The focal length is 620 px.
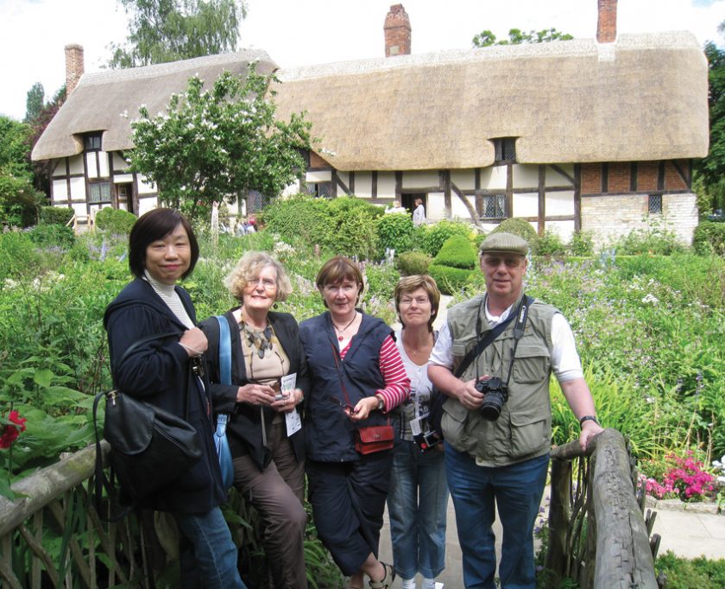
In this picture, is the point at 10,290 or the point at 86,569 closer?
the point at 86,569

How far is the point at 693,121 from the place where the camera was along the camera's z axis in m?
16.8

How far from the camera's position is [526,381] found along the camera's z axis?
7.77 feet

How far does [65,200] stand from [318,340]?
2365 cm

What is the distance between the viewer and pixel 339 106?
2034cm

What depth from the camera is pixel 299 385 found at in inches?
107

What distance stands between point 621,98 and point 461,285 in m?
9.79

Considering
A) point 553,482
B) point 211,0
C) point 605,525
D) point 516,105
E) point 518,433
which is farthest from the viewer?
point 211,0

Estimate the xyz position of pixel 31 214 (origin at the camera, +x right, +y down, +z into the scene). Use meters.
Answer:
(-12.79, -3.08, 23.98)

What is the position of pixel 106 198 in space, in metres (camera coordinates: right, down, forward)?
(-9.29, -3.49, 22.55)

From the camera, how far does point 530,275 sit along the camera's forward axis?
26.4 feet

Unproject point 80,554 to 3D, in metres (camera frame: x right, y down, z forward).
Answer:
(-0.86, 0.80, 1.90)

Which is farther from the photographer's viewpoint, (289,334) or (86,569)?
(289,334)

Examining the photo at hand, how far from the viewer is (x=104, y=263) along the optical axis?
7.68m

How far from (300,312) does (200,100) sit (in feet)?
33.4

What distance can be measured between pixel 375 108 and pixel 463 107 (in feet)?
9.28

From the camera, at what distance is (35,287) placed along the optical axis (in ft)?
16.3

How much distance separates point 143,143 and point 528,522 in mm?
14060

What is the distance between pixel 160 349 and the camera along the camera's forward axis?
1.96 meters

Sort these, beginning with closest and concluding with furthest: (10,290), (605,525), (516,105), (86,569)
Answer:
(605,525)
(86,569)
(10,290)
(516,105)

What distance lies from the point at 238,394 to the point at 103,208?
2049cm

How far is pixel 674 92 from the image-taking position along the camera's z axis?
1727 centimetres

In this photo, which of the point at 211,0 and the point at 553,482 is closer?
the point at 553,482
